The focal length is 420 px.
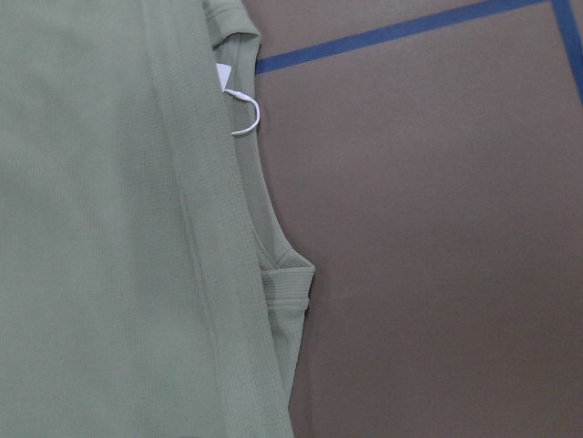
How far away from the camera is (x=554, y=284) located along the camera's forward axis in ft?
0.767

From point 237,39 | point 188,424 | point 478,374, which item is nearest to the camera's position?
point 478,374

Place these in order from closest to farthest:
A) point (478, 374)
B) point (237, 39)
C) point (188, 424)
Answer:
point (478, 374), point (188, 424), point (237, 39)

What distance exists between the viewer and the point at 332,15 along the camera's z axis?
0.280 metres

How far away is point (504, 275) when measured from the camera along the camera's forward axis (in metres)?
0.239

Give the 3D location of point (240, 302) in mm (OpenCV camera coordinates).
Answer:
(-32, 52, 259)

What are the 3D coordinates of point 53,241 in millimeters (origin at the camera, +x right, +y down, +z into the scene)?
(-166, 16, 293)

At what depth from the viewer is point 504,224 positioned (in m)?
0.243

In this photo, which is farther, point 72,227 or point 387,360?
point 72,227

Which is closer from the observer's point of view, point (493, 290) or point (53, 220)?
point (493, 290)

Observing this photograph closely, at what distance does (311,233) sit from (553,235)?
0.137 m

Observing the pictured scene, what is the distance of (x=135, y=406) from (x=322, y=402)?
0.119m

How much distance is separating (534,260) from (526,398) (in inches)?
2.96

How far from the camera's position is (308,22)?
283 mm

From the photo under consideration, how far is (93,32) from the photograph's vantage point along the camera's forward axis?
1.020 ft

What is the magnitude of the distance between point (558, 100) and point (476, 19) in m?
0.070

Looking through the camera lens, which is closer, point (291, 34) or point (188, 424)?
point (188, 424)

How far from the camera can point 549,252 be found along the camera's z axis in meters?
0.237

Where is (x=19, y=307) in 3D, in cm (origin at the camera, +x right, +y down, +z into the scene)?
(-18.9, 6.2, 29.1)

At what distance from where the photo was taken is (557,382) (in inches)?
8.93

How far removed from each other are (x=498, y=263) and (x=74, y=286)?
27.0cm

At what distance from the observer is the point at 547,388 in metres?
0.227

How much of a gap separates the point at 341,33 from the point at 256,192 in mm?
119
